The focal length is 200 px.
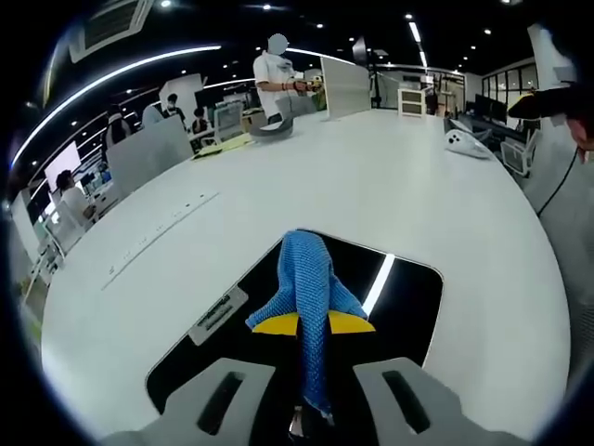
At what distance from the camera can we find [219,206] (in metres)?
0.294

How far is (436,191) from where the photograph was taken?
245 mm

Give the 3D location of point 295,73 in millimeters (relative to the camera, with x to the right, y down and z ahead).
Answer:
(-106, -1269, 1257)

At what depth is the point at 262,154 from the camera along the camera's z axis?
0.508 m

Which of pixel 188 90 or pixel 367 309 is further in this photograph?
pixel 188 90

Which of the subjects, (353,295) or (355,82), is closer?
(353,295)

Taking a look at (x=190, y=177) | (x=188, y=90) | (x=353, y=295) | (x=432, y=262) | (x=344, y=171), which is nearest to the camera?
(x=353, y=295)

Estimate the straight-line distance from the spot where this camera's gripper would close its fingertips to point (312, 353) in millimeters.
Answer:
43

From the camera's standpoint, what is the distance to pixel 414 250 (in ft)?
0.555

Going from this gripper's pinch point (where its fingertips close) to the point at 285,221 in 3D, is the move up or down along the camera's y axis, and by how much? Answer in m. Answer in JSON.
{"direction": "up", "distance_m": 0.057}

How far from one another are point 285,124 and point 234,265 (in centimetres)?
59.3

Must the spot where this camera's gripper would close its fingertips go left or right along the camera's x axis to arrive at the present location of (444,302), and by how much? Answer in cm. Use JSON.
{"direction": "right", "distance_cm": 11.0}

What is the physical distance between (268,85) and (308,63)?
527.2 cm

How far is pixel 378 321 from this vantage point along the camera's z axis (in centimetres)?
11.9

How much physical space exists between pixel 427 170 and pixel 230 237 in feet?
1.142

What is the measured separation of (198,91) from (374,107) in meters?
3.222

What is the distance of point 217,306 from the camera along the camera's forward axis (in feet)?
0.470

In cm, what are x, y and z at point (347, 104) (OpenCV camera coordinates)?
(24.1, -75.6, 102.2)

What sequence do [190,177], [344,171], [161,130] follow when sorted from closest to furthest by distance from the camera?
1. [344,171]
2. [190,177]
3. [161,130]

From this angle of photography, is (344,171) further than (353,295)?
Yes

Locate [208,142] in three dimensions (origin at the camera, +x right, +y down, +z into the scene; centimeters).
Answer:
(-131.9, -111.5, 217.0)

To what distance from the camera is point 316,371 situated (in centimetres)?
7.8

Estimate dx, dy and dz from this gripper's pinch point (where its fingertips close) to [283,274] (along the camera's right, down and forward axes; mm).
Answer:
(-15, -17, 11)

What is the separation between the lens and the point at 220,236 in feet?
0.753

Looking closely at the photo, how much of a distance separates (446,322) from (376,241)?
10.5 cm

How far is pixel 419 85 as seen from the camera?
426.6cm

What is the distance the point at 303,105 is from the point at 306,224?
153.5 cm
